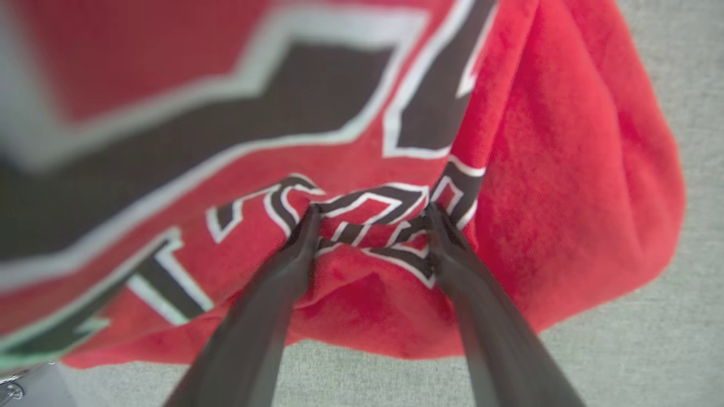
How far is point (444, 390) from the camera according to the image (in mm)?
107

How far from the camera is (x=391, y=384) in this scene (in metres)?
0.11

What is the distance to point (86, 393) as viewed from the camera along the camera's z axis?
12.6cm

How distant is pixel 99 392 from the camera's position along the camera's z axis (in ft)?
0.41

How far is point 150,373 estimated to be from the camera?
0.11m

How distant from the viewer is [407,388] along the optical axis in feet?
0.36
